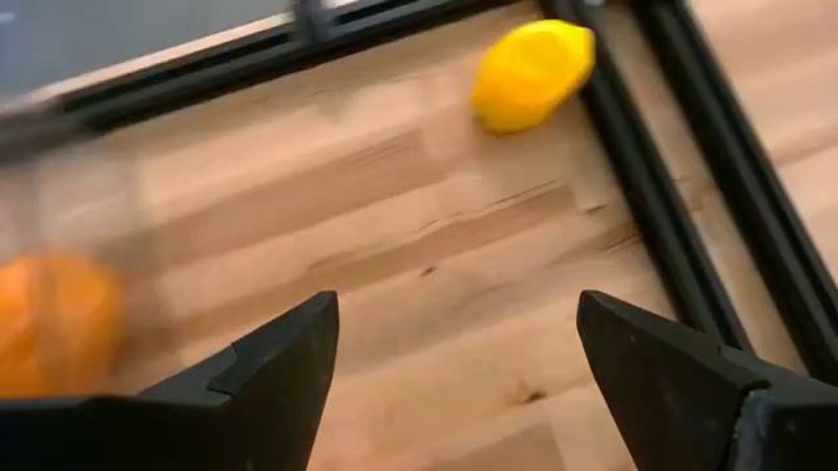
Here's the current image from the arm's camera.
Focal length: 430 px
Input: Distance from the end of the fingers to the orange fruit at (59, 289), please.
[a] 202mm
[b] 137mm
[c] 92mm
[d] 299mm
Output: [a] 202mm
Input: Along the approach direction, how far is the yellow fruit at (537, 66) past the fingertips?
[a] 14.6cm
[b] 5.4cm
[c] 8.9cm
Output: [a] 14.6cm
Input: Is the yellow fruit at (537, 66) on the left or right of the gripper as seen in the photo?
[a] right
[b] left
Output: [a] right
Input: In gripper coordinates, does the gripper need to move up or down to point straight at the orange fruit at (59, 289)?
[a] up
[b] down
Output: [b] down
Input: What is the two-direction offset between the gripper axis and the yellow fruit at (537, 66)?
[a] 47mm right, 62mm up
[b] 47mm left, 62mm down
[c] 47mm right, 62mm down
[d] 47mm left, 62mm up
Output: [a] 47mm right, 62mm up
